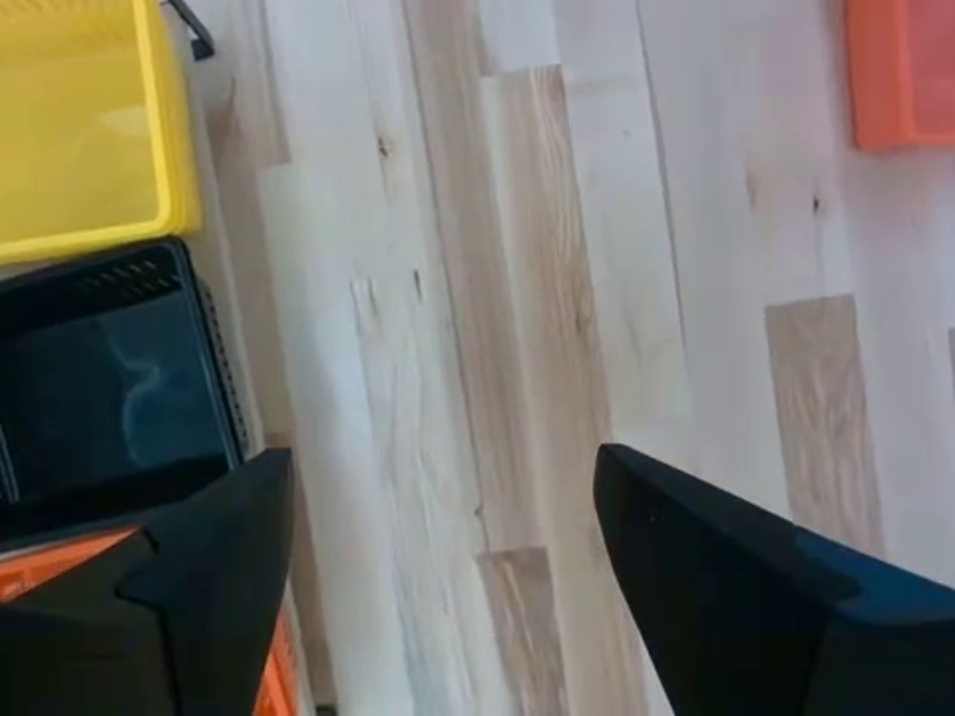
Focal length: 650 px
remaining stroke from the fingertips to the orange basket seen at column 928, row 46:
270 mm.
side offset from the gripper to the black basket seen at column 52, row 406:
Left 185 mm.
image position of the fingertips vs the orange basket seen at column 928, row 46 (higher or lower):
Lower.
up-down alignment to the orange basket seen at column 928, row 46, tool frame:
Up 97 mm.
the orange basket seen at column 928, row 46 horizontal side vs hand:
Right.
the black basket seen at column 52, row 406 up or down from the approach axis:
Down.
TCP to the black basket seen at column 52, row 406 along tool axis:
212 mm.
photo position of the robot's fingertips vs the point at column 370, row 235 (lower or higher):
Lower.
